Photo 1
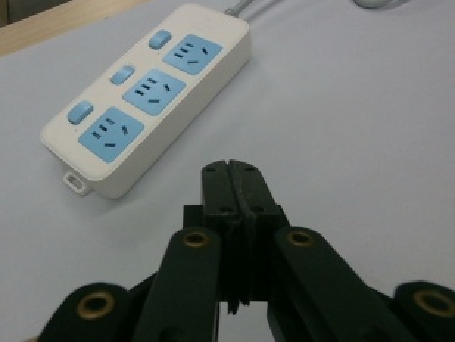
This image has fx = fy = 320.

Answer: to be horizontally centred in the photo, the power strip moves right.
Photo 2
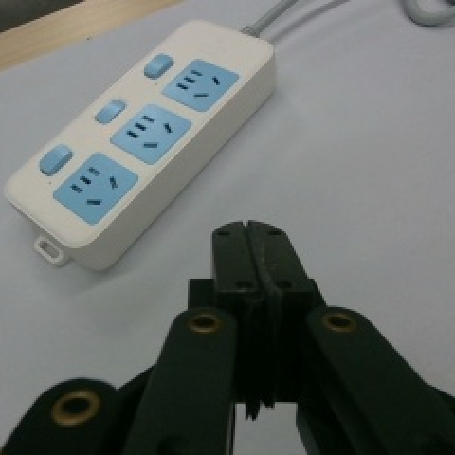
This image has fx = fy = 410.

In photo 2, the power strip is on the left.
